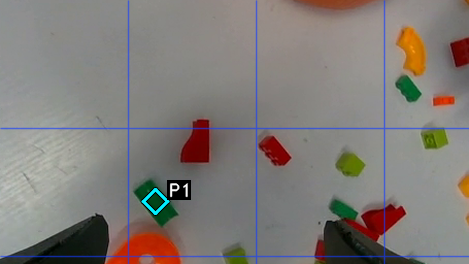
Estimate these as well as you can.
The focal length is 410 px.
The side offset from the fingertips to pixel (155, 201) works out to 5 cm to the left.
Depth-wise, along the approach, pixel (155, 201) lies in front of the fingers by 9 cm.
